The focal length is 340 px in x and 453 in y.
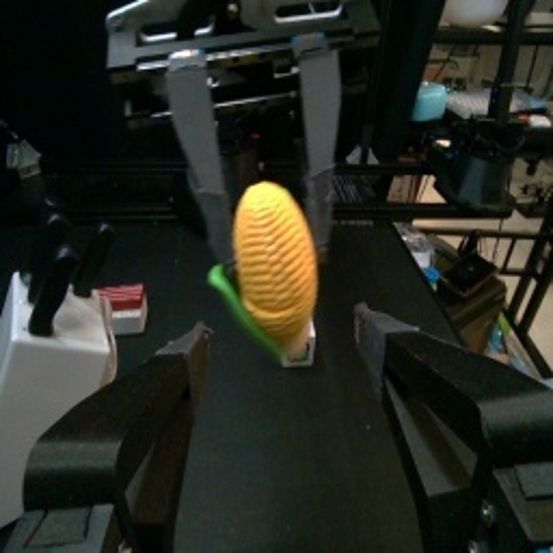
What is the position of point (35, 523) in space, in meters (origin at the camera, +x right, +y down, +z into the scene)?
(-0.049, 0.038, 0.068)

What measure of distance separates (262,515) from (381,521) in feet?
0.30

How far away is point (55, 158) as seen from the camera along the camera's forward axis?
62.2 centimetres

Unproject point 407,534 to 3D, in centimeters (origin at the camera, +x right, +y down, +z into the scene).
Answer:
(9.8, 14.5, 25.3)

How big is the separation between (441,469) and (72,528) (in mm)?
100

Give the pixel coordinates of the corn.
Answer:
(277,262)

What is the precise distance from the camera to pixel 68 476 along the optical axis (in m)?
0.07

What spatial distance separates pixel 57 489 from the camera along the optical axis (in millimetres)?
69

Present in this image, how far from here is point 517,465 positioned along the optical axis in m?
0.07

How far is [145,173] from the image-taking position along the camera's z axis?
608 mm

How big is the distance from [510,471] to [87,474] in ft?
0.29

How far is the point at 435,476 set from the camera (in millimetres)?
103

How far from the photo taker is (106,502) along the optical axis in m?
0.07

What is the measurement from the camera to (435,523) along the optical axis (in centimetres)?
9.9
